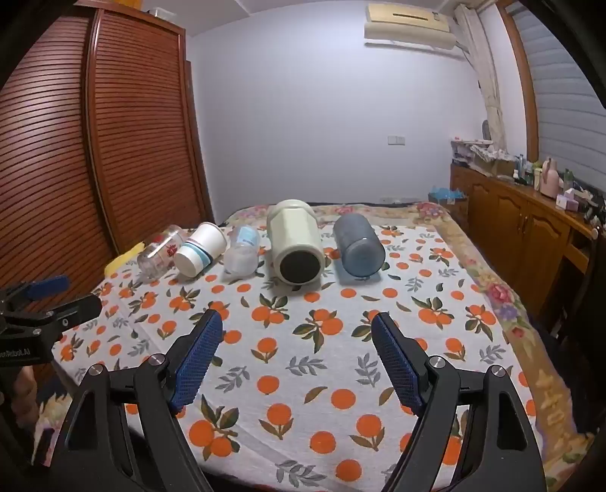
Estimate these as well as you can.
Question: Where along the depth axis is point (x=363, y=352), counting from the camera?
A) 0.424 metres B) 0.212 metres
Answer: B)

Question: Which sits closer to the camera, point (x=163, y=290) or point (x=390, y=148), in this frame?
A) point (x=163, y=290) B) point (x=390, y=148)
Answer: A)

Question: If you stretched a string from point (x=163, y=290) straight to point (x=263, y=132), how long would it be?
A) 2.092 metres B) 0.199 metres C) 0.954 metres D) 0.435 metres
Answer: A)

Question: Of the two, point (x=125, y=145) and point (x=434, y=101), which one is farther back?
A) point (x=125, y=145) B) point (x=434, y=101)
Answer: B)

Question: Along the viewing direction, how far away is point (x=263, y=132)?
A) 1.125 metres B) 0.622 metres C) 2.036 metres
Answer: C)

